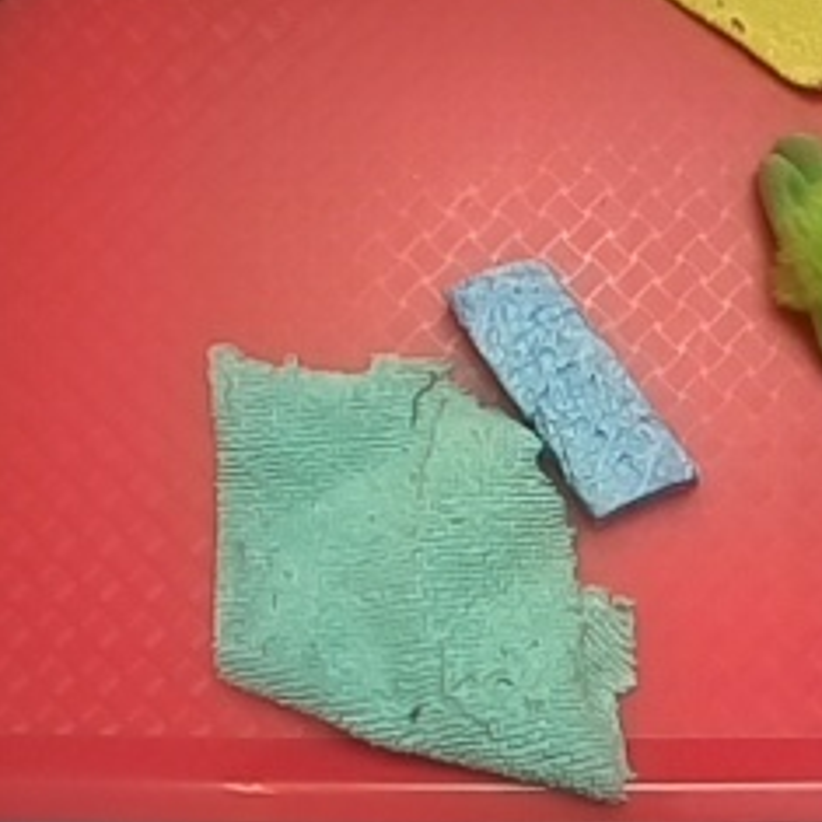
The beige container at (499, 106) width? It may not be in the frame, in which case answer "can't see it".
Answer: can't see it
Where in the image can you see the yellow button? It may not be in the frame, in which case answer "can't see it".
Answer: can't see it
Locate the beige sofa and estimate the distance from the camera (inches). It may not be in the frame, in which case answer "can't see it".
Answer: can't see it
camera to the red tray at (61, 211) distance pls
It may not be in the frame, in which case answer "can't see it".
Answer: about 12.5 inches
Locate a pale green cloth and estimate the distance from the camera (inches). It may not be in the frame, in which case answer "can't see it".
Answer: (404, 564), 11.5 inches
